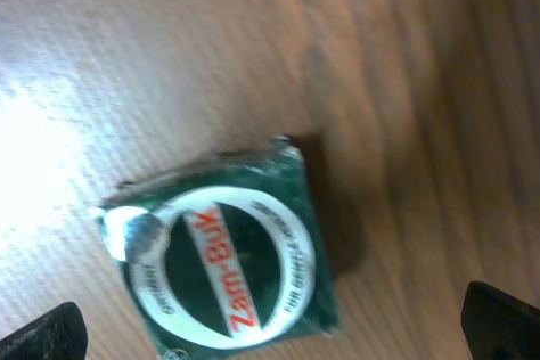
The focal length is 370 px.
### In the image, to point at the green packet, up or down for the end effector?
up

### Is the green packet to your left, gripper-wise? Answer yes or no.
Yes.

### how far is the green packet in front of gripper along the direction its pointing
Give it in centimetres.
2.1

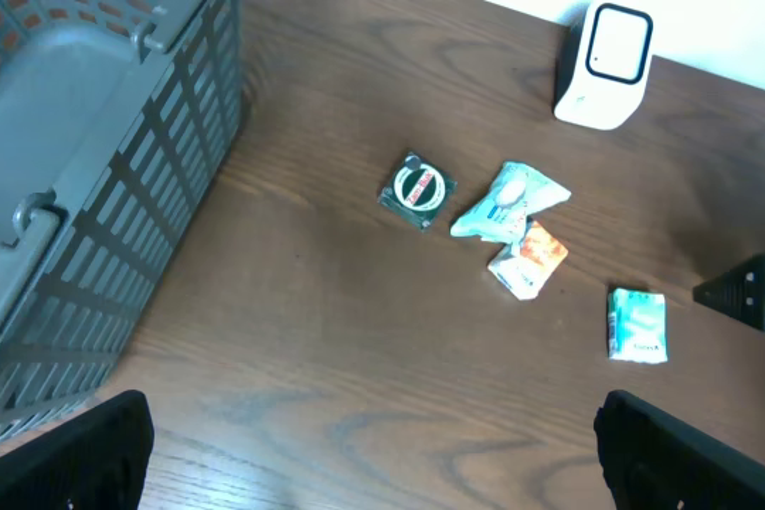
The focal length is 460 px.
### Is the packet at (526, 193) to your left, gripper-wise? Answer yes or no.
No.

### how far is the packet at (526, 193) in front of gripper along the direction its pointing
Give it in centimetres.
40.3

